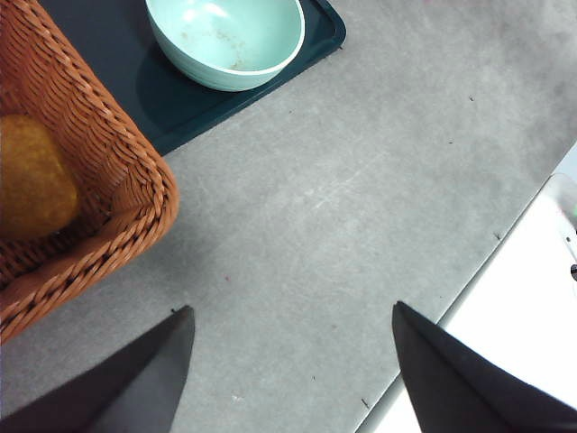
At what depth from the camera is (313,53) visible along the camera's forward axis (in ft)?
1.287

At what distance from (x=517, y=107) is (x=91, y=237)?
1.572 ft

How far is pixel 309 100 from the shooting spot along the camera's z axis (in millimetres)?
381

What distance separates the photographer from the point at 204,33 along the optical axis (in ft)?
1.164

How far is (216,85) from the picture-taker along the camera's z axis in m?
0.315

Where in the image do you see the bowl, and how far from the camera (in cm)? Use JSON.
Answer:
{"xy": [226, 41], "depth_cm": 36.0}

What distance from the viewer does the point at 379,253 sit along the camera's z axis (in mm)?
358

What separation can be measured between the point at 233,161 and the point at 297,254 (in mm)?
92

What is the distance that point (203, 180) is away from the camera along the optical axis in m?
0.318

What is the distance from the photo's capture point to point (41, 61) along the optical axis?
0.254 meters

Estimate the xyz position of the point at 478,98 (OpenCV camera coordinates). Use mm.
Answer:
(209, -135, 470)

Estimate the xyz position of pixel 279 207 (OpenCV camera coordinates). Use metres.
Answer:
(-0.013, -0.008, 0.335)

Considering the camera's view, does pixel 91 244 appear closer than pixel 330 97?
Yes

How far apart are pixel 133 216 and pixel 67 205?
1.41 inches

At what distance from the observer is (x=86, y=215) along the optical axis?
0.272 m

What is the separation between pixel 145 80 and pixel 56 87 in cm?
7.8

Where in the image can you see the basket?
(82, 180)

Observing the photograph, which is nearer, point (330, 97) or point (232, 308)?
point (232, 308)

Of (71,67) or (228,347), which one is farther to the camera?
(228,347)
